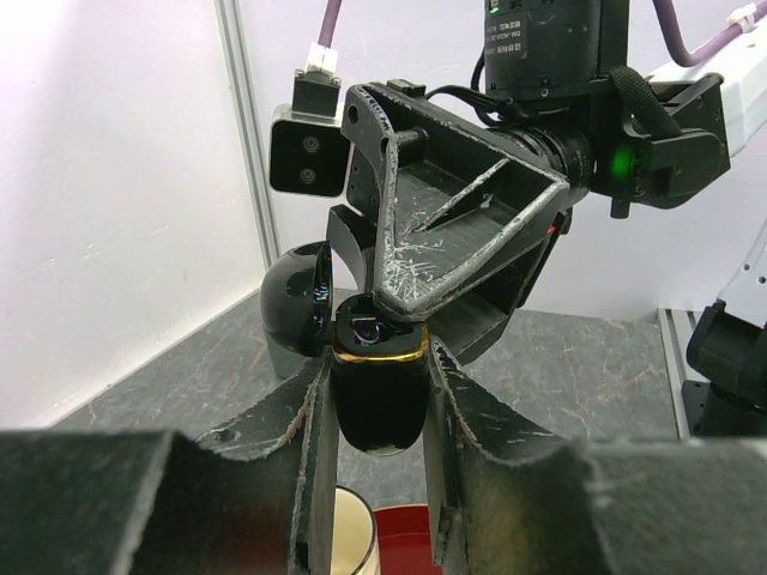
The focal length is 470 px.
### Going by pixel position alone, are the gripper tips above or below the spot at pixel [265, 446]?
above

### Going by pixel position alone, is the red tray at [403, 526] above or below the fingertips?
below

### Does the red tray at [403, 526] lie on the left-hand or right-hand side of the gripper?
right

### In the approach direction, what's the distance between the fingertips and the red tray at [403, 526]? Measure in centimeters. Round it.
approx. 2 centimeters

